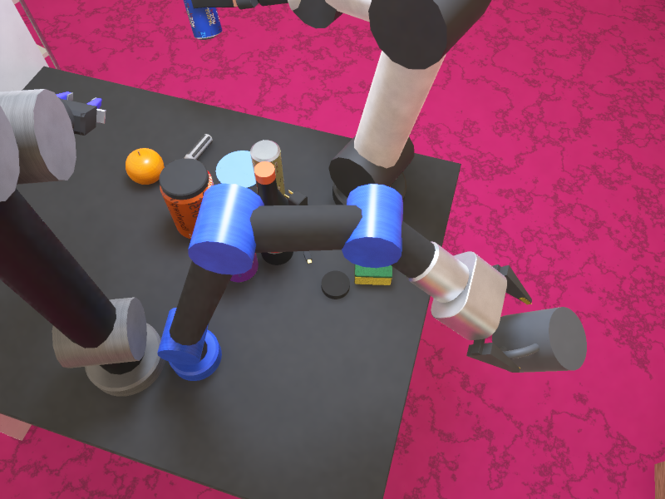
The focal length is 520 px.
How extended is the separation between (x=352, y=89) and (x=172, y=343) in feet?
5.883

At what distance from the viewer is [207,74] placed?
7.631 feet

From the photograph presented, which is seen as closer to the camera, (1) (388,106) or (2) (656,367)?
(1) (388,106)

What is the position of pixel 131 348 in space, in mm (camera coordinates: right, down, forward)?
(-277, 137, 712)

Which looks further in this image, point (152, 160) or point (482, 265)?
point (152, 160)

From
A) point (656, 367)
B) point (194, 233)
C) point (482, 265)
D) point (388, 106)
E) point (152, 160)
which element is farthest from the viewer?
point (656, 367)

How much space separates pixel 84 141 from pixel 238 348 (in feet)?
1.926

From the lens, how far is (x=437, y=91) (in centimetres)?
228.2

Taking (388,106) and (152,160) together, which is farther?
(152,160)

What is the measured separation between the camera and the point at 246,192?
49.7 centimetres

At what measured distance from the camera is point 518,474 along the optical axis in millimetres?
1462

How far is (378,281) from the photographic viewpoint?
90.7 cm

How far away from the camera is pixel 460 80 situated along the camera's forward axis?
2320 millimetres

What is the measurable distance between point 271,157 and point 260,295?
0.242 meters

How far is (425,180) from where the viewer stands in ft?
3.431

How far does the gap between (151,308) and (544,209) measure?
5.112 ft

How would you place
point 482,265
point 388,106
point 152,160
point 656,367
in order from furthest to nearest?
point 656,367 > point 152,160 > point 388,106 > point 482,265

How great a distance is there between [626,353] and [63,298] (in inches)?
65.56

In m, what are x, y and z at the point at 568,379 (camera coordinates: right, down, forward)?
(0.737, 0.405, 1.607)

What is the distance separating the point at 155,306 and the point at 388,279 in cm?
40.8

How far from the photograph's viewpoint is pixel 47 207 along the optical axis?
1.002 metres

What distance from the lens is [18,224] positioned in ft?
1.589

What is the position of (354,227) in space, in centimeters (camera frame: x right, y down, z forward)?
(2.2, -2.2, 51.8)
